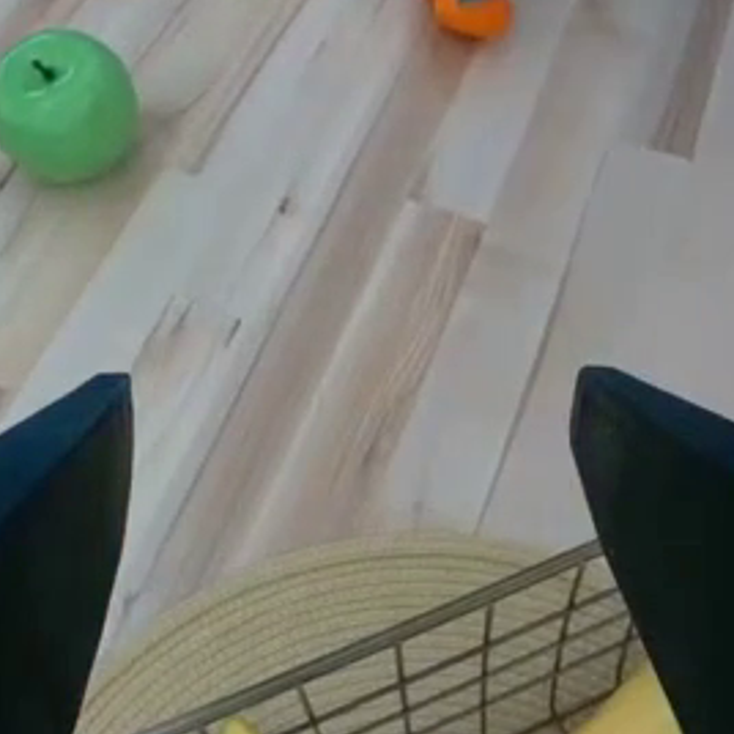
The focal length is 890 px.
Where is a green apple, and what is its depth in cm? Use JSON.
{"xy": [58, 102], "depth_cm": 44.0}
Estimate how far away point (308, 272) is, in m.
0.452
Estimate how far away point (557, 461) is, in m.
0.391
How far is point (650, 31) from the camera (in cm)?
52.4
